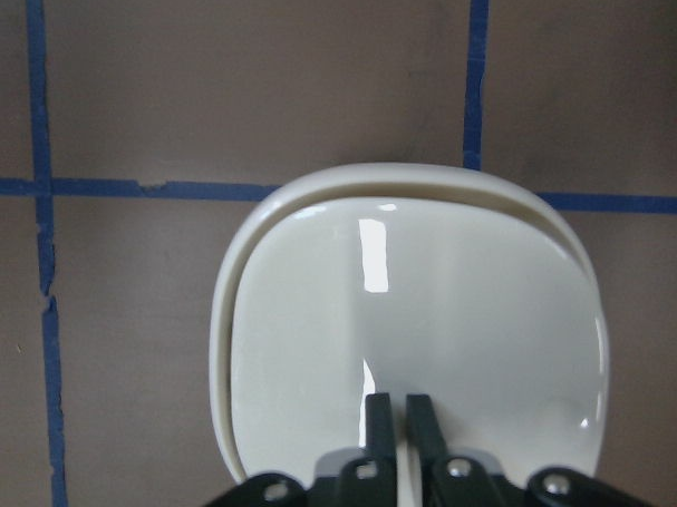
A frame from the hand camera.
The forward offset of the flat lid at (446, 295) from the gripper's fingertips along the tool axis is 23 mm.
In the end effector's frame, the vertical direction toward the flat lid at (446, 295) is up.
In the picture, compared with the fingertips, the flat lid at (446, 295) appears higher.
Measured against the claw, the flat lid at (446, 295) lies right.
